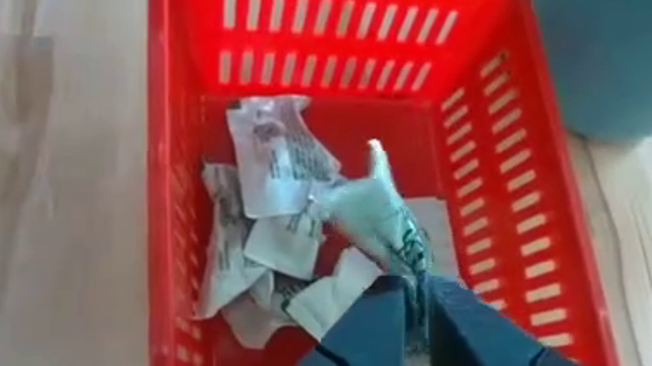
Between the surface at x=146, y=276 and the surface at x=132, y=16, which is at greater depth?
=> The surface at x=132, y=16, I'd say.
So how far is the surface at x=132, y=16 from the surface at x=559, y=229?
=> Approximately 16.0 cm.
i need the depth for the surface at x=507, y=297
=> Maybe 17.4 cm.
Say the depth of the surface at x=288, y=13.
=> Somewhere near 17.3 cm.
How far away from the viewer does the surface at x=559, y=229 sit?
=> Its depth is about 15.7 cm.
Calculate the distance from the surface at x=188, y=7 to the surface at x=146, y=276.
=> Roughly 8.0 cm.
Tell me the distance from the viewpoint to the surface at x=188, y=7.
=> 16.5 cm from the camera.
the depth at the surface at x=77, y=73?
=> 19.5 cm from the camera.
